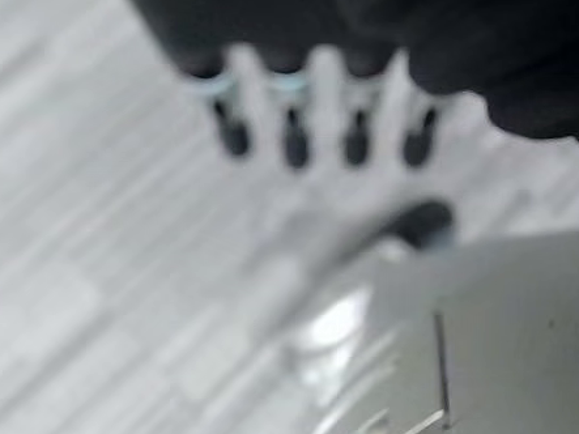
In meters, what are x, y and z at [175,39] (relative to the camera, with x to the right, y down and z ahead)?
(-0.027, -0.043, 0.107)

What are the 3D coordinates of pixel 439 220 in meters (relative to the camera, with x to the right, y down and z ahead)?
(0.188, 0.004, 0.492)

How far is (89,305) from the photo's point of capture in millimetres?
484

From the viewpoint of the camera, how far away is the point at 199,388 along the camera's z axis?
0.467 m

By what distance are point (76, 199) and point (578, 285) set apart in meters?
0.519

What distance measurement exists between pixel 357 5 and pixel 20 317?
0.526m

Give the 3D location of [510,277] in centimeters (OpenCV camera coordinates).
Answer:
(5.6, 1.5, 9.7)

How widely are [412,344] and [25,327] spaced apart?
19.64 inches

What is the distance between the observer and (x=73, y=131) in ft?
1.696

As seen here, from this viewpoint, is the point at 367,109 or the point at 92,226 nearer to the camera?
the point at 367,109

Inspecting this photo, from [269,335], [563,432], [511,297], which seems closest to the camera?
[563,432]

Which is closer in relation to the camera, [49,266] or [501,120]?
[501,120]

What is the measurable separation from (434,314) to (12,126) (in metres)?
0.553

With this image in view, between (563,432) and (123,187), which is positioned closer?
(563,432)

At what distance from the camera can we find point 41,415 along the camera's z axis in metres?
0.468

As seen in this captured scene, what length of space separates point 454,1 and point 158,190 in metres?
0.470

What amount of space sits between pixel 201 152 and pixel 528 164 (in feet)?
1.361

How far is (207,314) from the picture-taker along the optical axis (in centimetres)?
47.9

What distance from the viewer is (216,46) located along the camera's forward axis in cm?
10.9

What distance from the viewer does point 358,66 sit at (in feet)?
0.392

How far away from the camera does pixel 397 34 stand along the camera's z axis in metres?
0.080

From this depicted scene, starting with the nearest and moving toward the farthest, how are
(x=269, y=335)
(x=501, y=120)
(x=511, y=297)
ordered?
1. (x=511, y=297)
2. (x=501, y=120)
3. (x=269, y=335)

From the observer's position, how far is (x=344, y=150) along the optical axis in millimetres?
170
